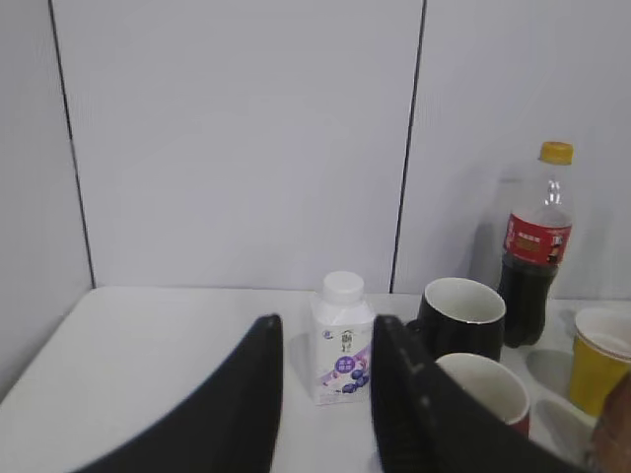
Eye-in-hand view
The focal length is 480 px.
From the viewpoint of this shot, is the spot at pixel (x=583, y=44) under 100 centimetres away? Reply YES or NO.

YES.

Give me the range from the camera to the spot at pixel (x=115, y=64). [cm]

53.0

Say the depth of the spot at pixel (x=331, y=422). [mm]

451

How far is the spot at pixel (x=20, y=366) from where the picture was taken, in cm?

51.0

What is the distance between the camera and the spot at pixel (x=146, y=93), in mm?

543

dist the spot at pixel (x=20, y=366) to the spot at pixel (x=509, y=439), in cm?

56.7

